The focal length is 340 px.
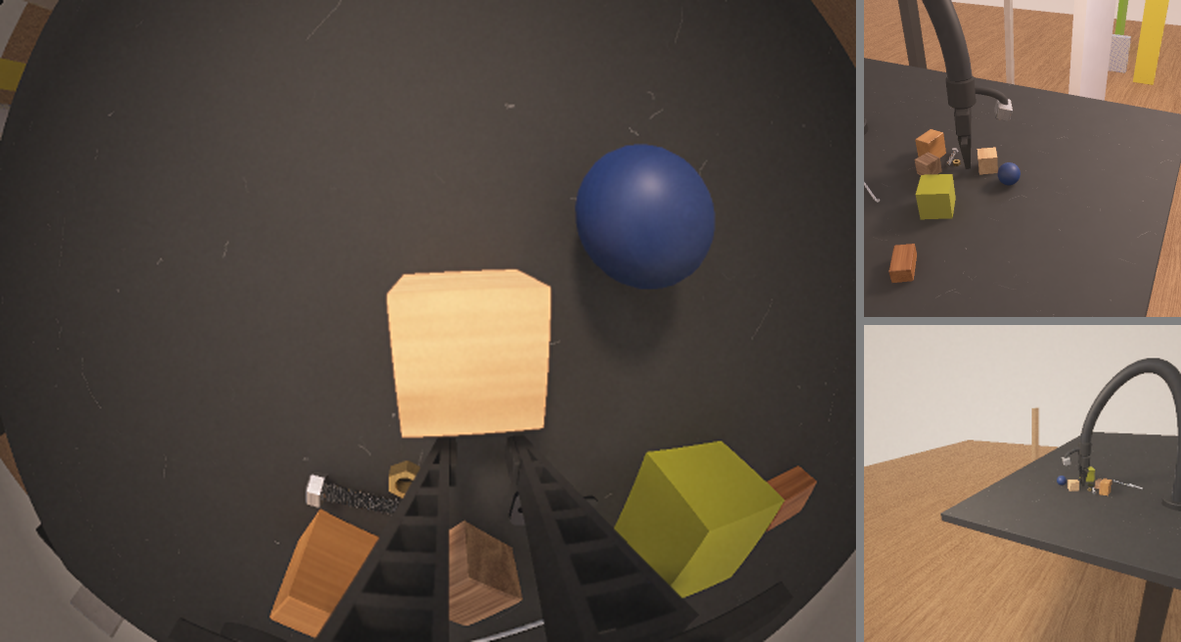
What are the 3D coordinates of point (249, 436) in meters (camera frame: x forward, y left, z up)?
(0.122, 0.073, -0.046)

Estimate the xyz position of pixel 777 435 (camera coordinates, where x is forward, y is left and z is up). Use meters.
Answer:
(0.117, -0.203, -0.065)

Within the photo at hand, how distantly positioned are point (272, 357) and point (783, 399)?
250 millimetres

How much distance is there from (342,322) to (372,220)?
33 mm

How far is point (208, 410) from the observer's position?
0.393 feet

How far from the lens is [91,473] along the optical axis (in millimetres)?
142

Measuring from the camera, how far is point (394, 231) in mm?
101

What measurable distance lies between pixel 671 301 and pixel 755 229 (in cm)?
5.7

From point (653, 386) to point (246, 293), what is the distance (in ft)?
0.504

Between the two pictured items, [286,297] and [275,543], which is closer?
[286,297]

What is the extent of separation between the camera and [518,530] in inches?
5.13

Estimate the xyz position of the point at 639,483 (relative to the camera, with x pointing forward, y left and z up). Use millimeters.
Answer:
(119, -92, -71)

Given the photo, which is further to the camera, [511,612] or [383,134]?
[511,612]

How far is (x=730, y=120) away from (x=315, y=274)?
170 mm

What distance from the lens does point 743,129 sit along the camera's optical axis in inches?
3.23

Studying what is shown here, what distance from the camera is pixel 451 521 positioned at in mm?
129

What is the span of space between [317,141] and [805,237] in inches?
8.59

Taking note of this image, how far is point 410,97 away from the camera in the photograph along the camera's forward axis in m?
0.090

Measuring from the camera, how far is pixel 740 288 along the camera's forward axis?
9.9 centimetres

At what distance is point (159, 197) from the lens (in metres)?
0.098
